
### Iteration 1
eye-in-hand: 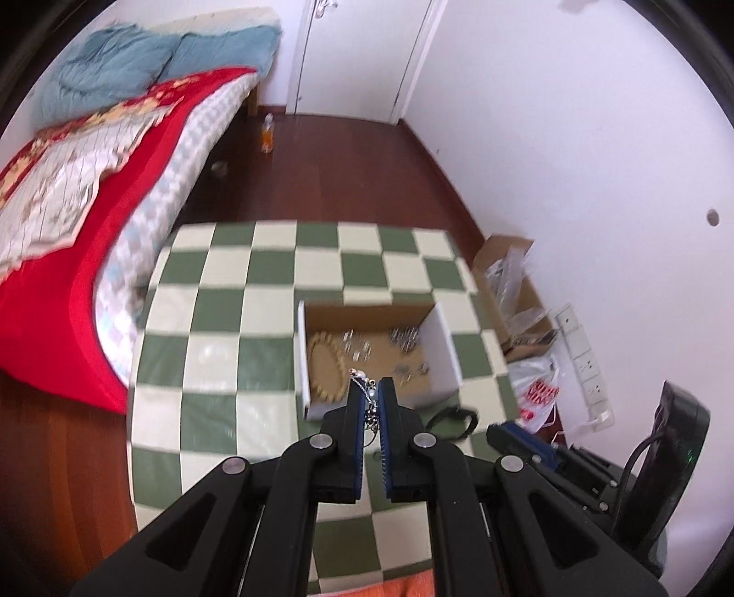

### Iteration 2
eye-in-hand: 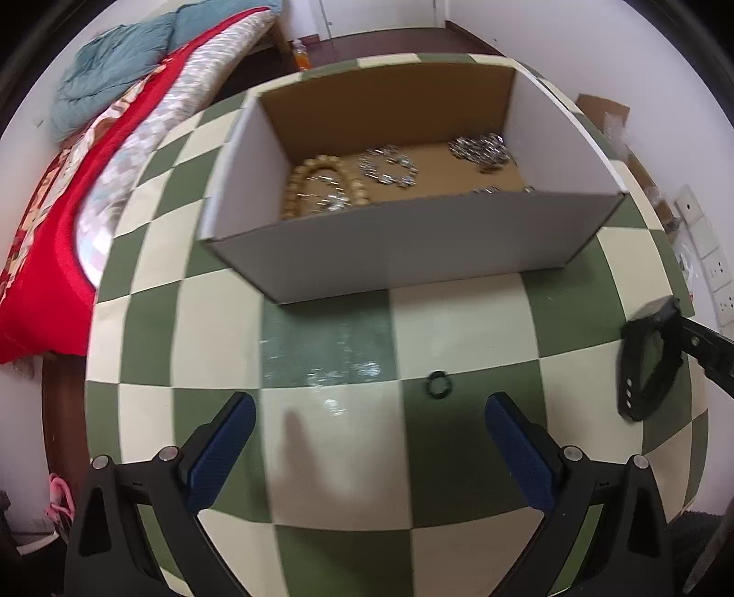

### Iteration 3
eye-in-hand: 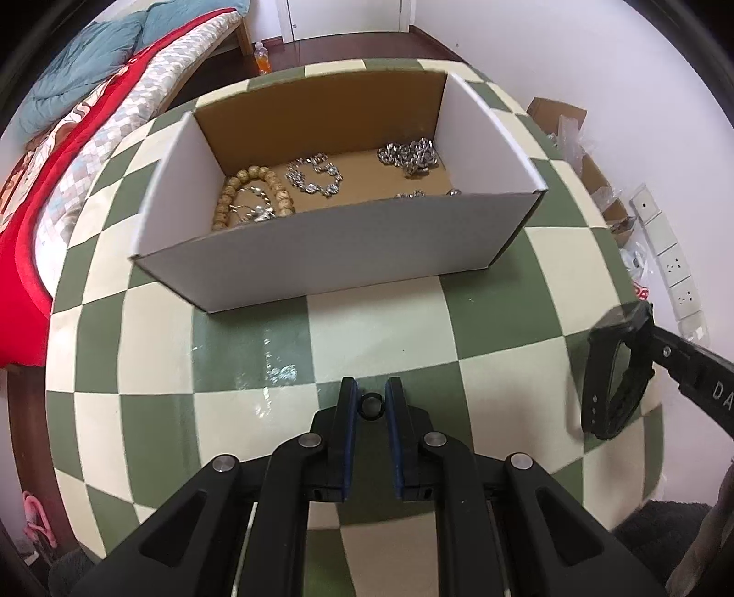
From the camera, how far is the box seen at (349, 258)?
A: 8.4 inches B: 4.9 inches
B
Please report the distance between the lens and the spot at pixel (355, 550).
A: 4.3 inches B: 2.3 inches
A
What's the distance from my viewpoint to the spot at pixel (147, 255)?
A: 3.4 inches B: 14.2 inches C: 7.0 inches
A
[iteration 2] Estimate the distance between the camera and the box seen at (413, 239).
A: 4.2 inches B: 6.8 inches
A
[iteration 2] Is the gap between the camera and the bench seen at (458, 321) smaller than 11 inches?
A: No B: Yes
B
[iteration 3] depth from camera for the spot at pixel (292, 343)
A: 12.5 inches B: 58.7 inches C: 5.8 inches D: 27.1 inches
C
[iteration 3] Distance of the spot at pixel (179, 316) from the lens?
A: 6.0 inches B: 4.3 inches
A
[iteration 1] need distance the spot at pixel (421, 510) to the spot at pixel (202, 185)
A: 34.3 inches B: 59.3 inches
B
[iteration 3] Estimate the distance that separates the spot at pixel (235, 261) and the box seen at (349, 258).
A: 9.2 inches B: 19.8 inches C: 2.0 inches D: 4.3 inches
C
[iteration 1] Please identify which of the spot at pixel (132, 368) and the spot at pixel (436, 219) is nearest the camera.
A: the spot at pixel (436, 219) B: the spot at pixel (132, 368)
B
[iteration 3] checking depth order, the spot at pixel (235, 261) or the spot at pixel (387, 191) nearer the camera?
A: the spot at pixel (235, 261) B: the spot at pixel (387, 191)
A
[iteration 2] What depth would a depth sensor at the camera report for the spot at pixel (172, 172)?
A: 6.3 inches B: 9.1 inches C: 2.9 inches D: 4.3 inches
B
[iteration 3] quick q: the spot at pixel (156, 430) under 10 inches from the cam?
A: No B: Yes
B
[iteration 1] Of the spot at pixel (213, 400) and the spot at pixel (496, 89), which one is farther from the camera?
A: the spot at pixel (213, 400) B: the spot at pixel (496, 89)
B
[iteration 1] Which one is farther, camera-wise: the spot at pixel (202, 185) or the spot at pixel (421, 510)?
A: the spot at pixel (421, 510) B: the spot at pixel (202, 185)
B
